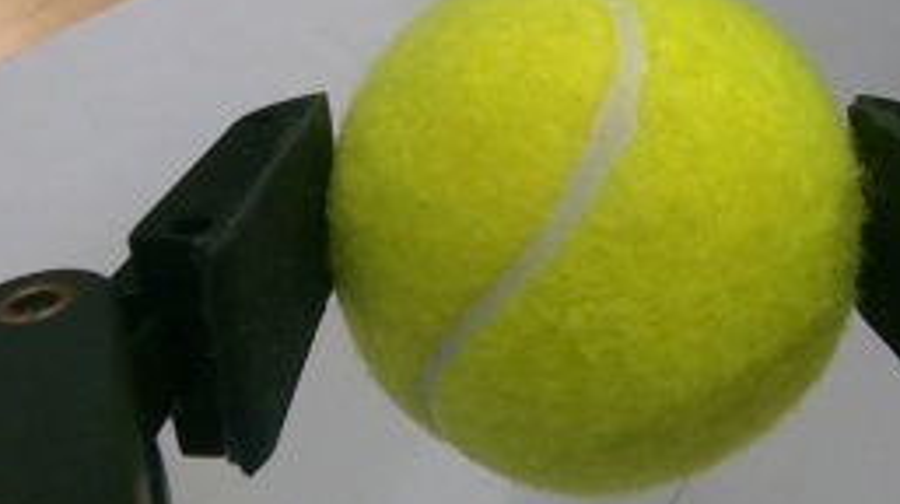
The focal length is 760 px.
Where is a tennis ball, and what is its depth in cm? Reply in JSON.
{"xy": [593, 222], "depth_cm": 6.9}
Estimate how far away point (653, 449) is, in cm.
7.9
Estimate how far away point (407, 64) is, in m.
0.079
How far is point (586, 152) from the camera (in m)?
0.069
